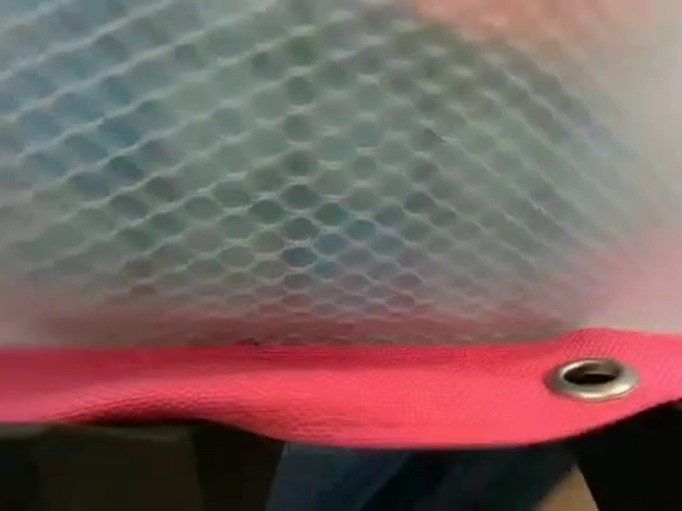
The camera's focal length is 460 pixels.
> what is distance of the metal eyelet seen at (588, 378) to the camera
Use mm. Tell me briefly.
The z-distance from the camera to the metal eyelet seen at (588, 378) is 73 mm.
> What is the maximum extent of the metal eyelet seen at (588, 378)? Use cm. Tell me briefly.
Judging from the image, the metal eyelet seen at (588, 378) is about 1.4 cm long.
